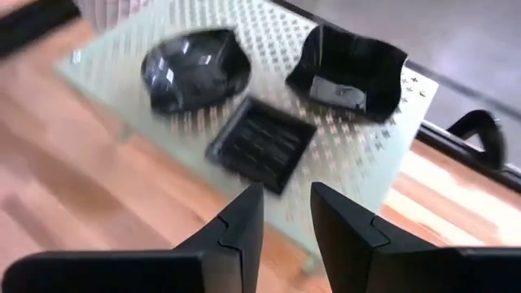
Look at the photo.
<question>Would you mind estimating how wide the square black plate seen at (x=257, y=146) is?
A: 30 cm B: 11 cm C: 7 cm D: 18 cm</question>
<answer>C</answer>
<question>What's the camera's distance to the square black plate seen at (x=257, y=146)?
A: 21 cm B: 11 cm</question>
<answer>A</answer>
